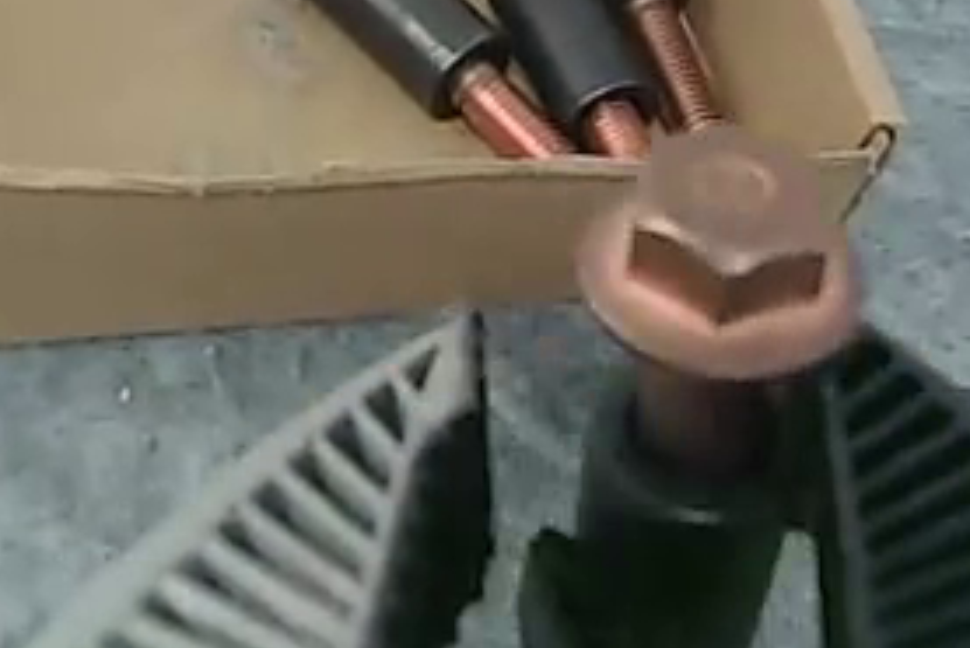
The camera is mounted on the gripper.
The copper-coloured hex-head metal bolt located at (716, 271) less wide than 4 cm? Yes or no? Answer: Yes
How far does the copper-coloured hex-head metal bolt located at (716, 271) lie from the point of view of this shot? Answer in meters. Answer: ~0.109 m
